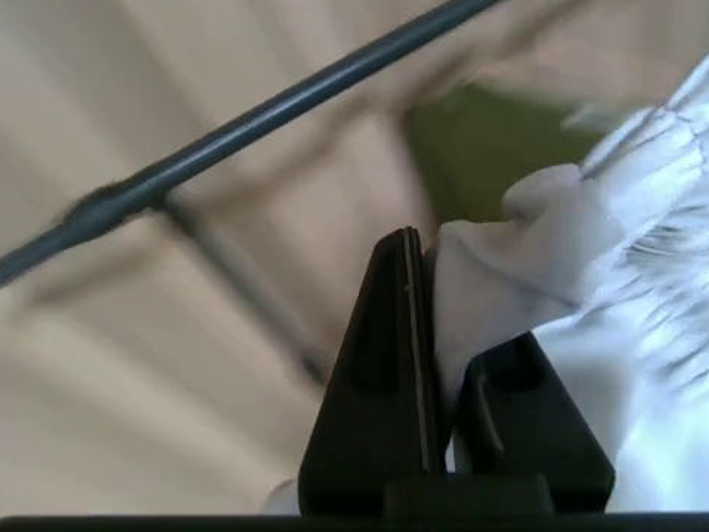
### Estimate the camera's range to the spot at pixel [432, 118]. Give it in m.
about 0.573 meters

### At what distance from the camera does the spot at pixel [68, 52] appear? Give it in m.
about 0.443 meters

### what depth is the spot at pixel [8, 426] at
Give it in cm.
about 68.5 centimeters

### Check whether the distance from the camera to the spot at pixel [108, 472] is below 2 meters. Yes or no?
yes

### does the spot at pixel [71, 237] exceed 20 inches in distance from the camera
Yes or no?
no

